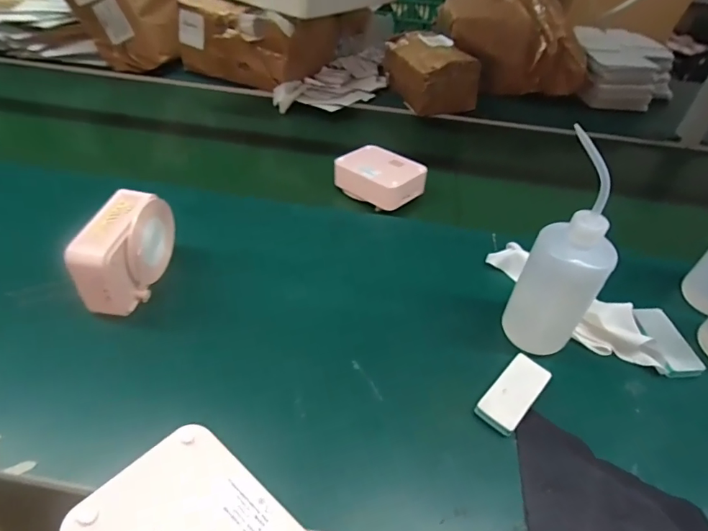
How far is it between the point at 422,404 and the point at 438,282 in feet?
0.576

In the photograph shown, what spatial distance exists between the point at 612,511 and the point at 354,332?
0.299 metres

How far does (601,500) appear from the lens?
404 millimetres

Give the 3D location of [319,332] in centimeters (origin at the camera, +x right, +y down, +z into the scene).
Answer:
(-4.1, 7.9, 53.5)

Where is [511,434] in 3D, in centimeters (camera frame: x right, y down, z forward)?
(15.5, 16.7, 44.4)

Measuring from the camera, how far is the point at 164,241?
0.556m

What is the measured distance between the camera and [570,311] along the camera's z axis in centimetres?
47.7

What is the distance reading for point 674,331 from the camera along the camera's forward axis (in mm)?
531

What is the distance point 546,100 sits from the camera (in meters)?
1.058

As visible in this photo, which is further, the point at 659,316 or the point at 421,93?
the point at 421,93

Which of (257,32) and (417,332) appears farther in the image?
(257,32)

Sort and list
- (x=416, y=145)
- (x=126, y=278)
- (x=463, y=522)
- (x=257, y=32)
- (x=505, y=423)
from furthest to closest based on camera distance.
(x=416, y=145) → (x=257, y=32) → (x=126, y=278) → (x=505, y=423) → (x=463, y=522)

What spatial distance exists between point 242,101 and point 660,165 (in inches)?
36.67

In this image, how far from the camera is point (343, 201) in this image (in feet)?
2.430

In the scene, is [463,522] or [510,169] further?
[510,169]

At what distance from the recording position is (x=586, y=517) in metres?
0.393

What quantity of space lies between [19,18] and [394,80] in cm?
85.6

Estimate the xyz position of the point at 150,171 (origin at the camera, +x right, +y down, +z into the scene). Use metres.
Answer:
(-0.617, -0.284, 1.361)

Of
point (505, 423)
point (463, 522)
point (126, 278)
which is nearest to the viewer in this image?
point (463, 522)

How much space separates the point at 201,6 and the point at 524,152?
2.431 feet

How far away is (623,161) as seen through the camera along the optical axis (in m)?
1.047

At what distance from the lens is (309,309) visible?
56.5cm

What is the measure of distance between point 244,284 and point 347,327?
6.01 inches
